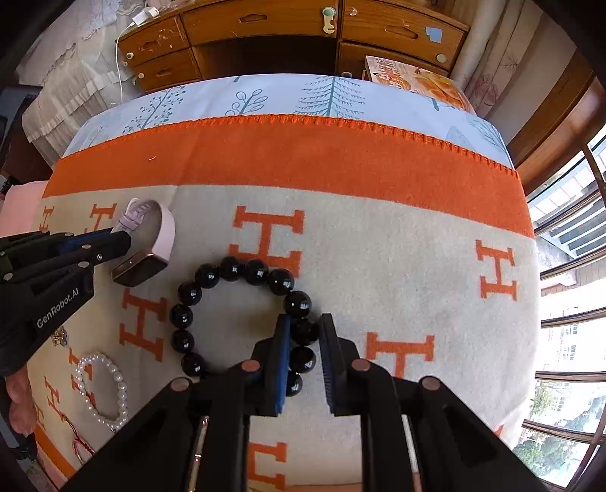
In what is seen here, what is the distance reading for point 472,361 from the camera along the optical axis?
118mm

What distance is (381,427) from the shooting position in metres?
0.048

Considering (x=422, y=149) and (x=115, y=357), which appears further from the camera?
(x=422, y=149)

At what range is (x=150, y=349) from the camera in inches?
5.00

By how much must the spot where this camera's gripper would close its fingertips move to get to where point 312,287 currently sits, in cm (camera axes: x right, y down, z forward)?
(0.4, -2.1, 0.7)

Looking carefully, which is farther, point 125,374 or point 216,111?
point 216,111

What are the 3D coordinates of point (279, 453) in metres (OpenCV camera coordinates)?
(-0.015, 0.122, 0.109)

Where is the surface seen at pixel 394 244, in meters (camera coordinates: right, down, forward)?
(0.058, -0.011, 0.141)

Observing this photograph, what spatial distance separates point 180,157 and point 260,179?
8.4 cm

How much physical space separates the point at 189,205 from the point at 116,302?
0.098 meters

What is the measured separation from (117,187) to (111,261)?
0.258ft

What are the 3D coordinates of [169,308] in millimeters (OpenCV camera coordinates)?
(-90, 32, 134)

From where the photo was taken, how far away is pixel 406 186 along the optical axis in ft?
0.499

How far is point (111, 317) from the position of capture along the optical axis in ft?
0.434

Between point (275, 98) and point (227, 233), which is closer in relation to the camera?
point (227, 233)

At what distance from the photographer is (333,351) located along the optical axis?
0.290 ft

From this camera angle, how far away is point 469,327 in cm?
12.4

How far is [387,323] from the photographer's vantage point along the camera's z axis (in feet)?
0.422

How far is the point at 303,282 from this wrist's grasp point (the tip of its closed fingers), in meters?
0.025

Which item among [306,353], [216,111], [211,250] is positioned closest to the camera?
[306,353]

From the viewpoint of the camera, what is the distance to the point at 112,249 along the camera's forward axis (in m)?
0.123

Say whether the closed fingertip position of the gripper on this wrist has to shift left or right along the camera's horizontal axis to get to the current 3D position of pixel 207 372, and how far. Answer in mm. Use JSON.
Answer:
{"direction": "left", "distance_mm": 60}

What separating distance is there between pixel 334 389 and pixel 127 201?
0.213 meters

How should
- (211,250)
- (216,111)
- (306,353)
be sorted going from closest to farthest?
(306,353), (211,250), (216,111)

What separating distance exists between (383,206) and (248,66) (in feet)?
3.491

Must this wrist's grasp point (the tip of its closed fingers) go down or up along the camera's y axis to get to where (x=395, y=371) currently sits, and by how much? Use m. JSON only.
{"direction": "down", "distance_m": 0.031}

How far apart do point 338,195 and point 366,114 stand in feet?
0.320
